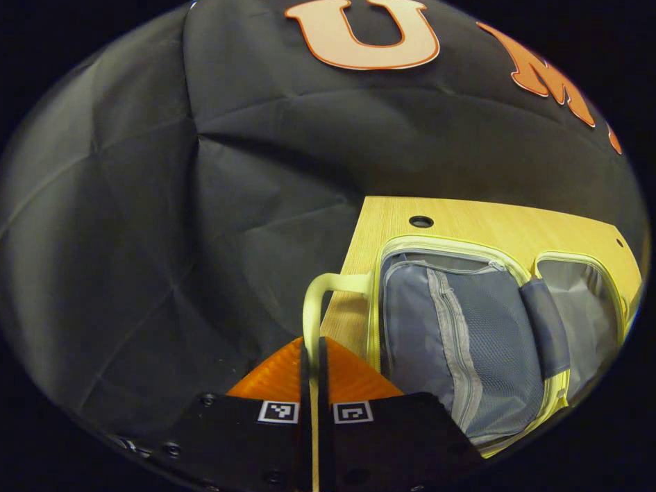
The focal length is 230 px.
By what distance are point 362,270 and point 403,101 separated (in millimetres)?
396

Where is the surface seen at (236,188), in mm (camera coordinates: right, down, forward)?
(-228, -166, 508)

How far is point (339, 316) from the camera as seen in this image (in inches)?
9.94

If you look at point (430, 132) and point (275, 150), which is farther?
point (275, 150)

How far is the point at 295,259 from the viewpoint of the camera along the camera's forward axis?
0.60 m

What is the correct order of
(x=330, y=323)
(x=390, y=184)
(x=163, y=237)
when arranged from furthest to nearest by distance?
(x=390, y=184) > (x=163, y=237) > (x=330, y=323)

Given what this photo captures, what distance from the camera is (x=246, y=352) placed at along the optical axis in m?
0.61

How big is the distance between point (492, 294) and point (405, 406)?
24.9 centimetres

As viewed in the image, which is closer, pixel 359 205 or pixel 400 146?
pixel 400 146

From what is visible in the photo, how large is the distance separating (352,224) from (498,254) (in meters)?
0.39

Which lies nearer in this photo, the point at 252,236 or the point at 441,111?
the point at 441,111

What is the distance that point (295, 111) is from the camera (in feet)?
1.35

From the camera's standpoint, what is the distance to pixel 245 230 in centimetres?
55.7

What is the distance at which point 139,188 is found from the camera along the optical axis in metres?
0.35

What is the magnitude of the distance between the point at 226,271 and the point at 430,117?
664 mm

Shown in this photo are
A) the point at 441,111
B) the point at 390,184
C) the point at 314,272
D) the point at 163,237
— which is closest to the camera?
the point at 441,111

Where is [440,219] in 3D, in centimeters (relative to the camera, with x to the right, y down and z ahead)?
(24.6, -6.6, 43.9)

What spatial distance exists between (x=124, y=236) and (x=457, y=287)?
23.73 inches

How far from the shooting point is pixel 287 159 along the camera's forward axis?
1.650 ft

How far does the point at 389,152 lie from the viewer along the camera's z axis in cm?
45.2

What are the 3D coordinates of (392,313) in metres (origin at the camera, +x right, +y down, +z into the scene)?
(0.074, 0.085, 0.233)

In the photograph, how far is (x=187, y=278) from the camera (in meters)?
0.48

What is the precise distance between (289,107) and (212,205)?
1.090ft
